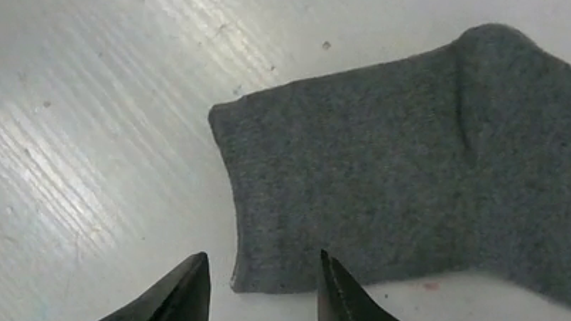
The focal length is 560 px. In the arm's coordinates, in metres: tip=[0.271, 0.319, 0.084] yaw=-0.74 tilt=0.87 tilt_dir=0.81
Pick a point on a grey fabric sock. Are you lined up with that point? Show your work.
Grey fabric sock: at (470, 154)
Where the gripper would land if lowered vertically: (265, 245)
Gap right in the picture ≈ 0.082 m
Gap up in the picture ≈ 0.037 m
Picture right, in the arm's axes = (cos(yaw), sin(yaw)) = (cos(-0.74), sin(-0.74)) = (0.738, -0.674)
Picture up, in the arm's axes = (-sin(yaw), cos(yaw)) = (0.674, 0.738)
Move = gap right · picture right + gap up · picture up = 0.082 · (0.738, -0.674) + 0.037 · (0.674, 0.738) = (0.085, -0.028) m
New position = tip + move = (0.271, 0.319) + (0.085, -0.028) = (0.356, 0.291) m
Distance to move = √(0.085² + (-0.028)²) = 0.089 m
Lined up (within 0.02 m)? 0.089 ≥ 0.02, so no
